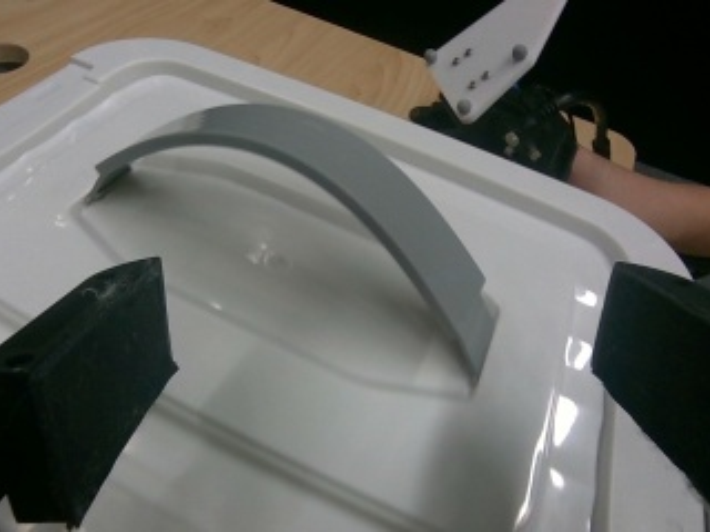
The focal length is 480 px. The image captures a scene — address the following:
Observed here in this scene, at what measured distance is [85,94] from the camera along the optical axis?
0.18m

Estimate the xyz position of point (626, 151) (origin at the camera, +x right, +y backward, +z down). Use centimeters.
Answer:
(24.0, -43.3, -10.1)

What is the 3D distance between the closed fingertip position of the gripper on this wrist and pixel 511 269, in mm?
70

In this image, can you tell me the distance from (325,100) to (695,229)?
26.9 cm

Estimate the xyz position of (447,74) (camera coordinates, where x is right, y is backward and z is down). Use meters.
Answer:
(0.047, -0.249, -0.099)

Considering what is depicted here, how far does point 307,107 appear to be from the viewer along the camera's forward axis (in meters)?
0.19

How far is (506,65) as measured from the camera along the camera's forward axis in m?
0.23

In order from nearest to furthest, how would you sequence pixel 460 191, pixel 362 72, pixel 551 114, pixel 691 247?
pixel 460 191 → pixel 551 114 → pixel 691 247 → pixel 362 72

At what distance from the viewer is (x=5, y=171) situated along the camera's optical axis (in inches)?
6.07

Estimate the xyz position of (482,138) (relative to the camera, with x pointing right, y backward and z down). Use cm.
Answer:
(6.9, -26.4, -6.9)

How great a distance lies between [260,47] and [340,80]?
0.09 metres

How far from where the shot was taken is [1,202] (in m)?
0.15

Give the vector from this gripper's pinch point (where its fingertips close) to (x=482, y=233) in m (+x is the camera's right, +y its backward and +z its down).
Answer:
(0.040, -0.059, -0.019)

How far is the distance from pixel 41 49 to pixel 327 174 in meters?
0.44

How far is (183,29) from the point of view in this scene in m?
0.46

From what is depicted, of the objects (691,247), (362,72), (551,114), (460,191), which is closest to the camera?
(460,191)

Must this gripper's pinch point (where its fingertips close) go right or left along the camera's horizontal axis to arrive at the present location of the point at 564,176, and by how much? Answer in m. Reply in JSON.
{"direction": "right", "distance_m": 0.109}

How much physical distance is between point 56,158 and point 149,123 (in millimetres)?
36

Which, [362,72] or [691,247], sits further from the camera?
[362,72]

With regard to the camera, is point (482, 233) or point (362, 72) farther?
point (362, 72)

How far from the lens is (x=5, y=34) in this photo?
418mm

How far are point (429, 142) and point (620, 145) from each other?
33.0cm

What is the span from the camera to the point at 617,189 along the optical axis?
312mm

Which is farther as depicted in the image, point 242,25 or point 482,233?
point 242,25

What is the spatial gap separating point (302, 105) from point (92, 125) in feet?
0.26

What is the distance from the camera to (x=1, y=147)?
0.506 ft
